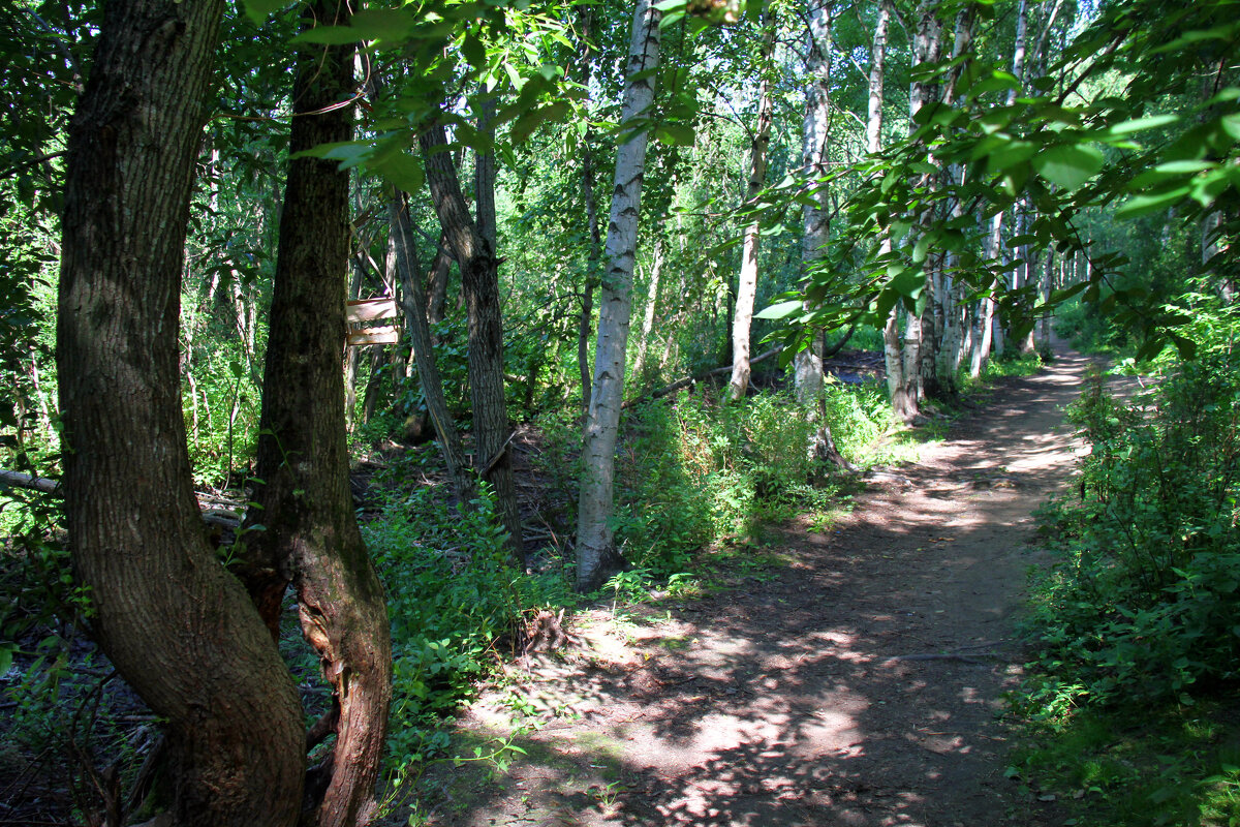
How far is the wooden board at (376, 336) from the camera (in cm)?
460.5
